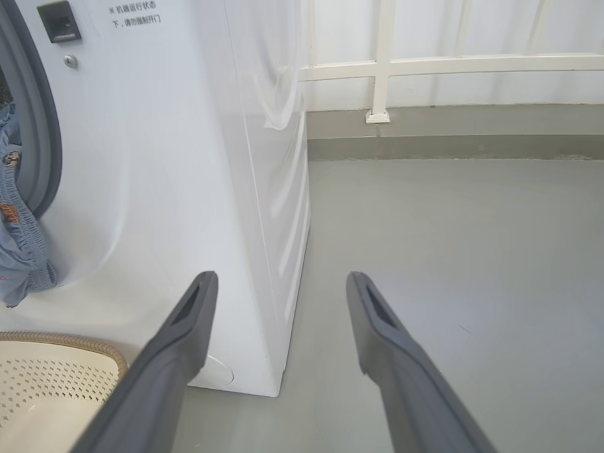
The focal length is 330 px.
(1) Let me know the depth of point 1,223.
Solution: 0.237 m
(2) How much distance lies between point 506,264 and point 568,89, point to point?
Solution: 0.649 m
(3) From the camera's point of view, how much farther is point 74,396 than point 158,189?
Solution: 0.188 m
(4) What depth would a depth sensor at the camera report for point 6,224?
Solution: 0.245 m
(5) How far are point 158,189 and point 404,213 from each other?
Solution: 0.562 m
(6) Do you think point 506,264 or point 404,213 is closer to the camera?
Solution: point 506,264
